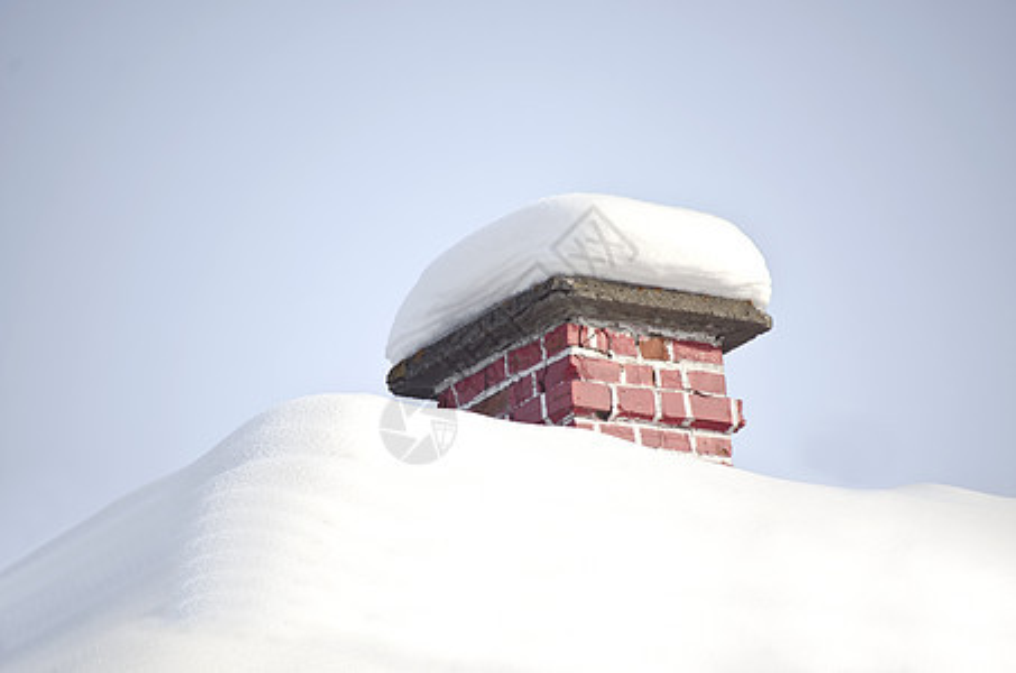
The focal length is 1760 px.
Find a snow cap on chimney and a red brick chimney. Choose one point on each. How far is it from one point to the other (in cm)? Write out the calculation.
Snow cap on chimney: at (590, 319), depth ~ 457.6 cm
Red brick chimney: at (595, 362), depth ~ 454.9 cm
Gap across the image ~ 11.1 cm
Depth gap = 457.6 - 454.9 = 2.7 cm
Straight-line distance = sqrt(gap across the image**2 + depth gap**2) = sqrt(11.1**2 + 2.7**2) = 11.4 cm
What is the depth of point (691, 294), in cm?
468.6
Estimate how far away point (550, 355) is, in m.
4.581
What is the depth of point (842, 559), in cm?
317.5
